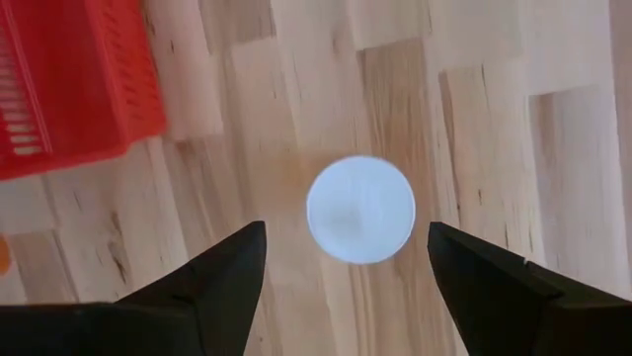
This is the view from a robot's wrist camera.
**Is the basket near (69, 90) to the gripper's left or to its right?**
Left.

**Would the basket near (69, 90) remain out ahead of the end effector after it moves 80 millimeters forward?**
Yes.

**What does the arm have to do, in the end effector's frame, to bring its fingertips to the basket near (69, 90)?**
Left: 174 millimeters / up: 37 millimeters / forward: 117 millimeters.

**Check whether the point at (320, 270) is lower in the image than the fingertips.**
Yes.

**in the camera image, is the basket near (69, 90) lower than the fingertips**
No.

